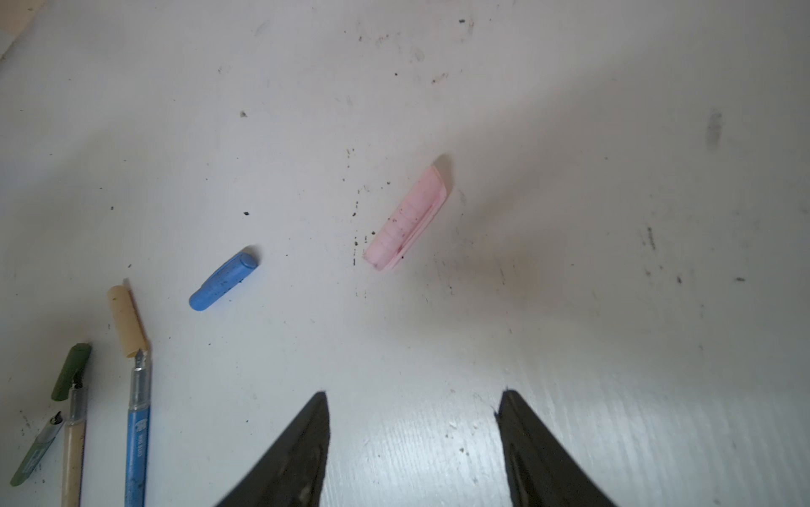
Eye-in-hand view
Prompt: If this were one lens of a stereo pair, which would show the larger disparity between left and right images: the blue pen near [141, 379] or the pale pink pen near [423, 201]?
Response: the pale pink pen

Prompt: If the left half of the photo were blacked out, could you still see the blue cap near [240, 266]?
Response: no

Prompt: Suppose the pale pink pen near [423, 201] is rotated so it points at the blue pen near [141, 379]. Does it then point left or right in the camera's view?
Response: left

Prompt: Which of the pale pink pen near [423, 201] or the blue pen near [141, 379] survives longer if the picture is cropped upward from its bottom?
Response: the pale pink pen

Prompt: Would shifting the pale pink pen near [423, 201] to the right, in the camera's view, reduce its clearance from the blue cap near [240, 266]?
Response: no

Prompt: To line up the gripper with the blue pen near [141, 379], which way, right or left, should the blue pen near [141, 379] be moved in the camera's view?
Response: right

